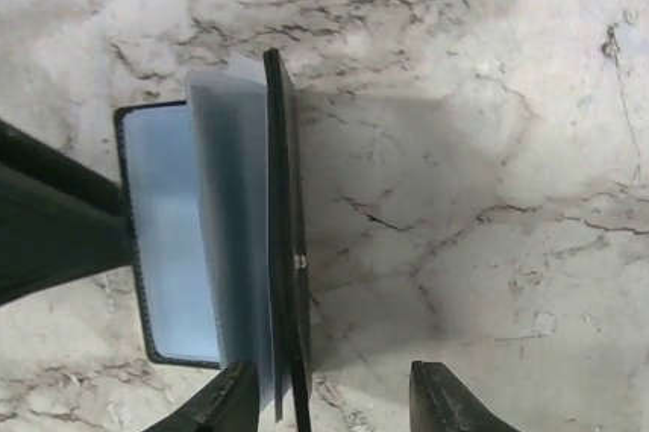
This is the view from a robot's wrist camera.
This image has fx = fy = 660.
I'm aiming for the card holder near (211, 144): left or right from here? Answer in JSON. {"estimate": "left"}
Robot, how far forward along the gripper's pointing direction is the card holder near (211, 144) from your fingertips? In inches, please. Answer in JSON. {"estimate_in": 2.4}
